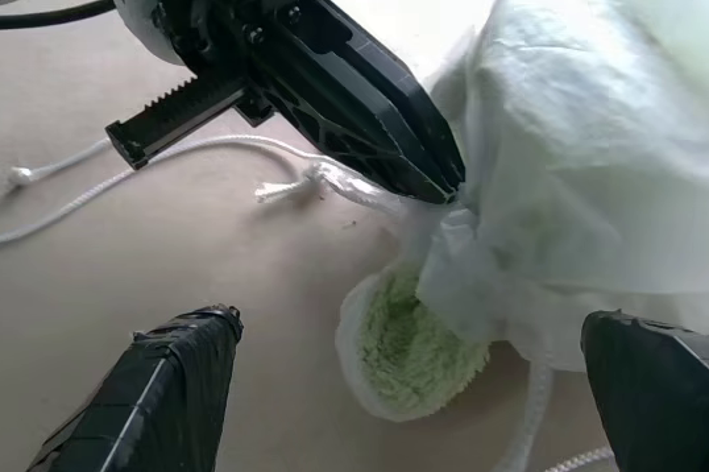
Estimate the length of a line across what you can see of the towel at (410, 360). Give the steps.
Actual span ≈ 4.0 cm
Opposite edges: (349, 292), (448, 401)
Apparent span = √((448 − 349)² + (401 − 292)²) = 147 px
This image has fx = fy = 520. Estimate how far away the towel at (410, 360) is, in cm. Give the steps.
Distance from the camera = focal length × actual span / apparent span = 520 × 4.0 / 147 = 14.1 cm
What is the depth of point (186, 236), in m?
0.224
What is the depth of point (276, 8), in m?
0.140
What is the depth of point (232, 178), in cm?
23.8
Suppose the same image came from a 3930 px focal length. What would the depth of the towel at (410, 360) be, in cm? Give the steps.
Distance from the camera = focal length × actual span / apparent span = 3930 × 4.0 / 147 = 106.9 cm
